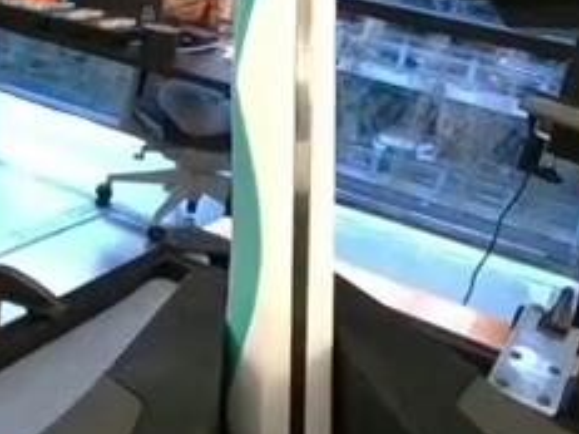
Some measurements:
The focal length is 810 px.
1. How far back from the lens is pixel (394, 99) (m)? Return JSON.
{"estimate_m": 3.36}
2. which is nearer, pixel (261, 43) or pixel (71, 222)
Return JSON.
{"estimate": "pixel (261, 43)"}
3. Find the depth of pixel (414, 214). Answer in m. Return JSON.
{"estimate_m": 3.46}
